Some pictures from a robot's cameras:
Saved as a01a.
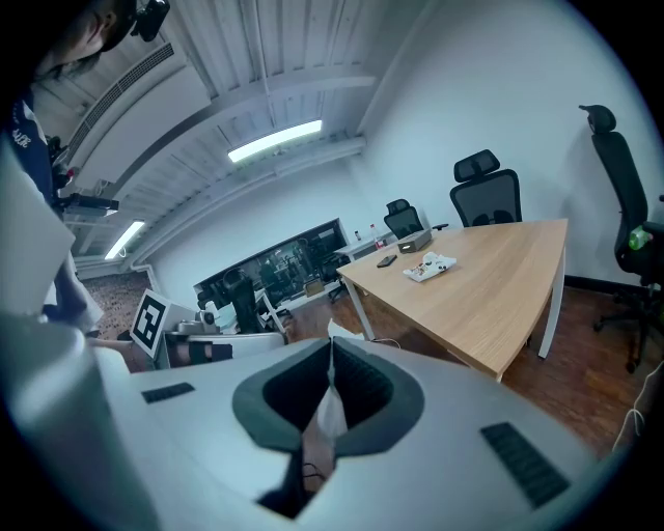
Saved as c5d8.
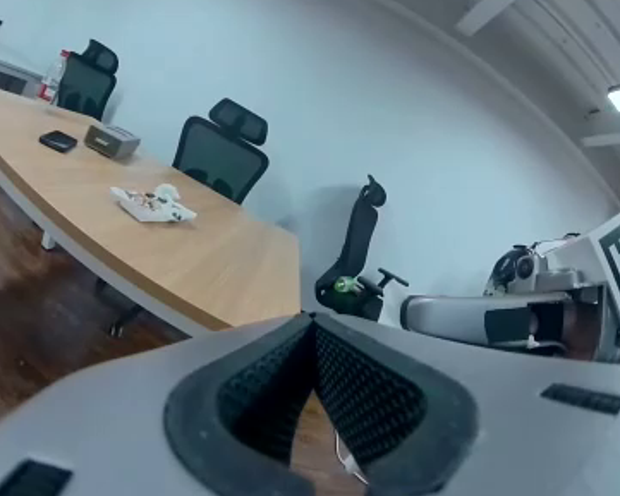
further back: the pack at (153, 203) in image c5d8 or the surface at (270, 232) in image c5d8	The surface at (270, 232) in image c5d8.
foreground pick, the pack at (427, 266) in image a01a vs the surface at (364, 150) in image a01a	The pack at (427, 266) in image a01a.
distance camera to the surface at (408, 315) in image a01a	0.4 m.
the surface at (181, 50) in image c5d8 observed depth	1.5 m.
